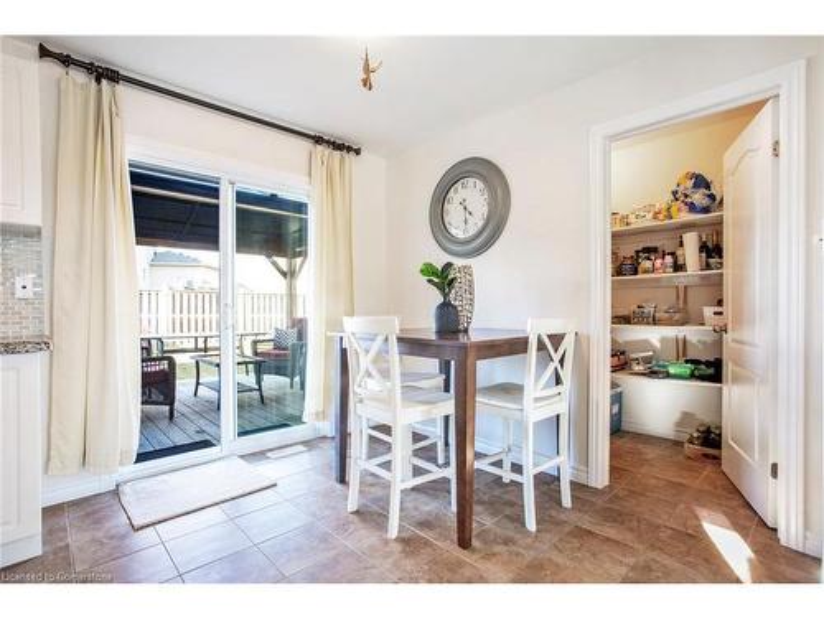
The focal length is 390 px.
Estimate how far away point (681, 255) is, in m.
3.107
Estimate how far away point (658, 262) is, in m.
3.160
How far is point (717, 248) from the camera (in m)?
2.936
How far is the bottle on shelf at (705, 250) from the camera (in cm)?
296.9
